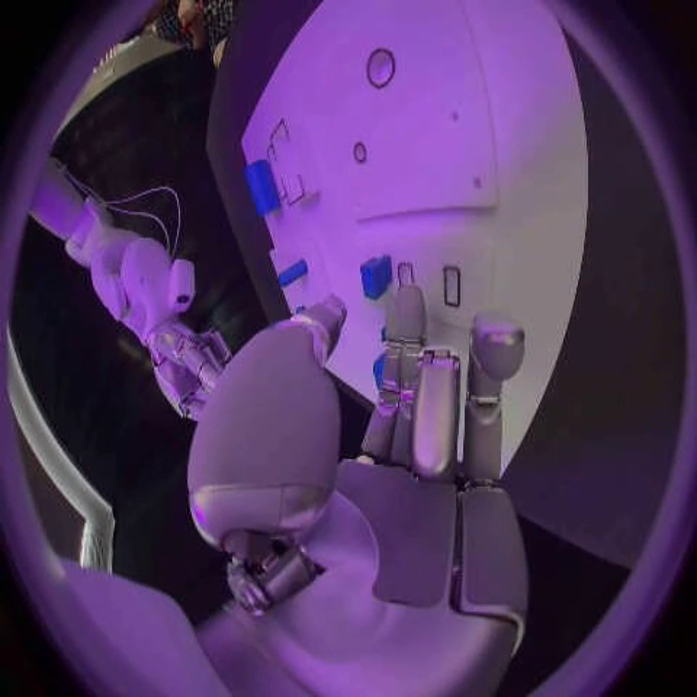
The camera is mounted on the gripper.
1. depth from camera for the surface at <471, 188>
Close to 82 millimetres.
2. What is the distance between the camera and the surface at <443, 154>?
Its depth is about 83 millimetres.
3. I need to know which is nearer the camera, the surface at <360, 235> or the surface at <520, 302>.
The surface at <520, 302> sits closer.
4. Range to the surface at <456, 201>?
It's 92 millimetres away.
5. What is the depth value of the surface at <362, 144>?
It's about 114 millimetres away.
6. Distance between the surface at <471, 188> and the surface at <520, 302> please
Estimated: 63 millimetres.
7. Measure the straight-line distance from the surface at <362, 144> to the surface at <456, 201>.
About 77 millimetres, straight-line.
